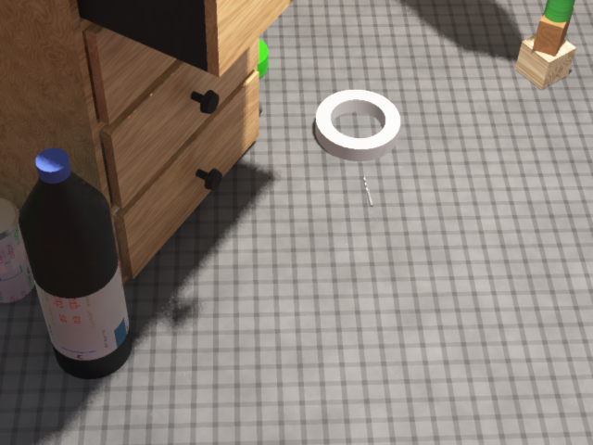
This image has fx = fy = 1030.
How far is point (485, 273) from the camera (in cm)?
126.8
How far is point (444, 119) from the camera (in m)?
1.440
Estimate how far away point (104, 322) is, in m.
1.086
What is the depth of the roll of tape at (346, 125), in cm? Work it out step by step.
Physical size ≈ 11.4 cm
Edge pixels: (315, 125), (399, 125)
Size in the image = 399 - 315 = 84 px
Depth = focal length * physical size / size in the image = 1030 * 11.4 / 84 = 139.8 cm
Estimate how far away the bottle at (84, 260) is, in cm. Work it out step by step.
Physical size ≈ 8.4 cm
Edge pixels: (33, 273), (116, 252)
Size in the image = sqrt((116 - 33)^2 + (273 - 252)^2) = 86 px
Depth = focal length * physical size / size in the image = 1030 * 8.4 / 86 = 100.6 cm
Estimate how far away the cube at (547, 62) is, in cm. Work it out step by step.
Physical size ≈ 7.5 cm
Edge pixels: (519, 54), (569, 69)
Size in the image = sqrt((569 - 519)^2 + (69 - 54)^2) = 52 px
Depth = focal length * physical size / size in the image = 1030 * 7.5 / 52 = 148.6 cm
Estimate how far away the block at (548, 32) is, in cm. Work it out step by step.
Physical size ≈ 3.8 cm
Edge pixels: (538, 30), (564, 37)
Size in the image = sqrt((564 - 538)^2 + (37 - 30)^2) = 27 px
Depth = focal length * physical size / size in the image = 1030 * 3.8 / 27 = 145.0 cm
